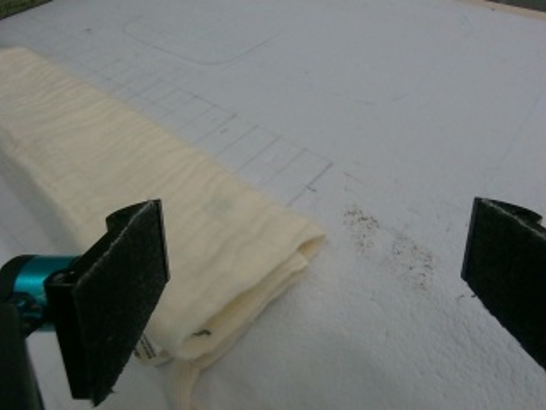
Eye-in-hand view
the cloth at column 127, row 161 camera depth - 20 centimetres
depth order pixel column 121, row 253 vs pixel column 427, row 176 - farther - Pixel column 427, row 176
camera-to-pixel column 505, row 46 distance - 29 centimetres
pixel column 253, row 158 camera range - 22 centimetres
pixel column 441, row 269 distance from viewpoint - 16 centimetres
